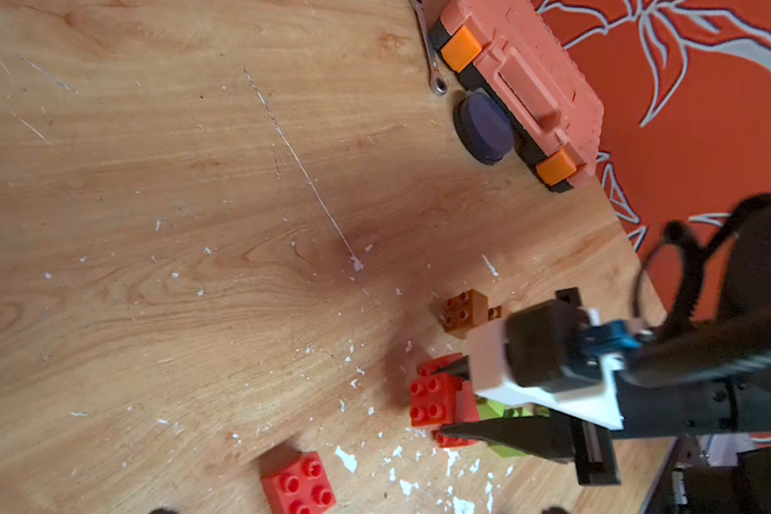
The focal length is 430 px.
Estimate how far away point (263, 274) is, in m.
0.30
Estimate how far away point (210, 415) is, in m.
0.25
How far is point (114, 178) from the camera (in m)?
0.27
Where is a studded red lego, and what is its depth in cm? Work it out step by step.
Pixel: (299, 489)
Opposite edges: (270, 504), (329, 482)
Size in pixels = √((329 − 270)² + (504 − 482)²) = 63 px
True size ≈ 3.5 cm
Depth = focal length × true size ÷ size in pixels = 430 × 3.5 ÷ 63 = 23.9 cm
